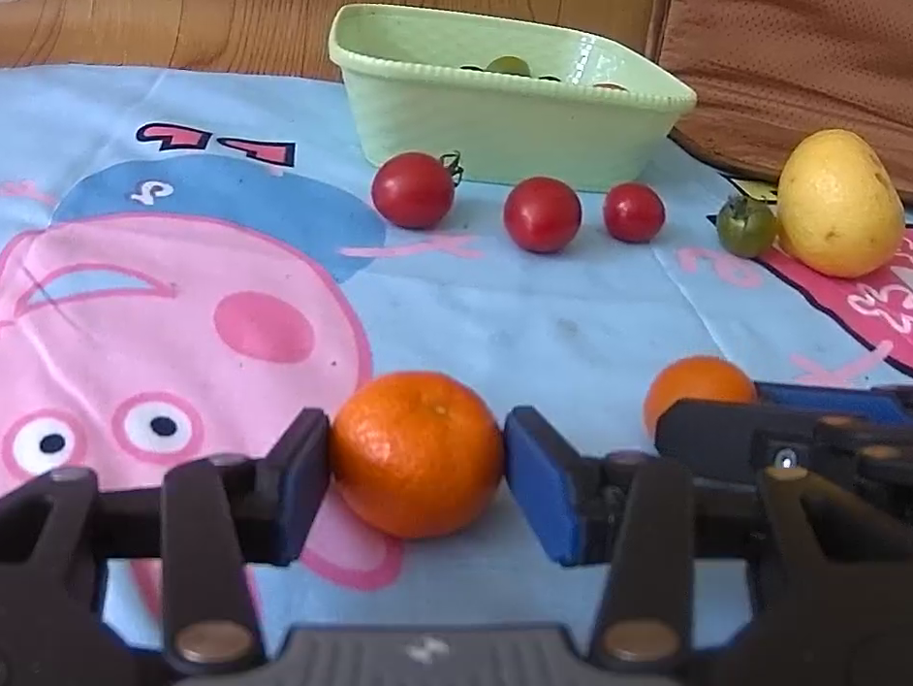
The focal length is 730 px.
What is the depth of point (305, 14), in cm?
47.5
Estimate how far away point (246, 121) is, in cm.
36.0
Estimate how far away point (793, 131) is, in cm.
47.0
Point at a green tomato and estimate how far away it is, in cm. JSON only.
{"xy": [746, 222], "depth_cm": 28.6}
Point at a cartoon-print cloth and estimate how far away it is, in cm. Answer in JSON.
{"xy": [22, 212], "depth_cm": 24.9}
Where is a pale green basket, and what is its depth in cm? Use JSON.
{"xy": [507, 140], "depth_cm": 30.9}
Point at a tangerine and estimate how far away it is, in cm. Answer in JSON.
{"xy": [415, 441], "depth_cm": 13.5}
